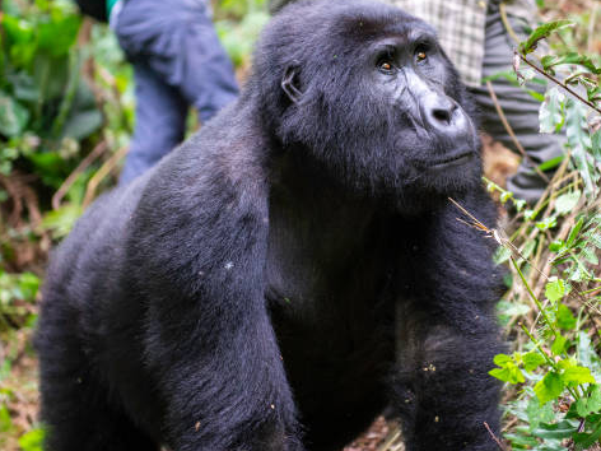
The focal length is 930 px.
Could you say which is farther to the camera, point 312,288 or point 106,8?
point 106,8

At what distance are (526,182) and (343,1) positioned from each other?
1.59 metres

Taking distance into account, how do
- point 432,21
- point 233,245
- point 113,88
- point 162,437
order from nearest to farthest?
point 233,245
point 162,437
point 432,21
point 113,88

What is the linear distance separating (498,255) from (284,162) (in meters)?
0.80

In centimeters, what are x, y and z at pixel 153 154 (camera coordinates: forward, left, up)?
(553, 88, 42)

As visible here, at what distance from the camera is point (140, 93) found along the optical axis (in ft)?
18.9

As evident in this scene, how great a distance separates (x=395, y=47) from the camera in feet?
9.98

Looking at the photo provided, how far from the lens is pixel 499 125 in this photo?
4.54 m

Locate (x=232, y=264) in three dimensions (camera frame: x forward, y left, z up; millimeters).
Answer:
(2781, 204, -117)

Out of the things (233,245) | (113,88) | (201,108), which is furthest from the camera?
(113,88)

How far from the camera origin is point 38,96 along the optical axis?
7.13m

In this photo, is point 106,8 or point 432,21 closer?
point 432,21

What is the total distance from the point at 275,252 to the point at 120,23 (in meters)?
2.72

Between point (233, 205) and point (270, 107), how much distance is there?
1.44ft

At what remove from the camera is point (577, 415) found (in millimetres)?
2381

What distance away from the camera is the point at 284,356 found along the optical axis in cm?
330

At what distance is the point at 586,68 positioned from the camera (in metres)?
2.71

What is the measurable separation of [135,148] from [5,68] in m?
2.07

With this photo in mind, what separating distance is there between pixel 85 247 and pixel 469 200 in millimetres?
1690

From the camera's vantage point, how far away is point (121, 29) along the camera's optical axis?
17.7ft

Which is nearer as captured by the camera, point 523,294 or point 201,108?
point 523,294

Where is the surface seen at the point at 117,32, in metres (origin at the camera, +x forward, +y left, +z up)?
(5.45, 1.07, 1.13)

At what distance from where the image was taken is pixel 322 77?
306cm
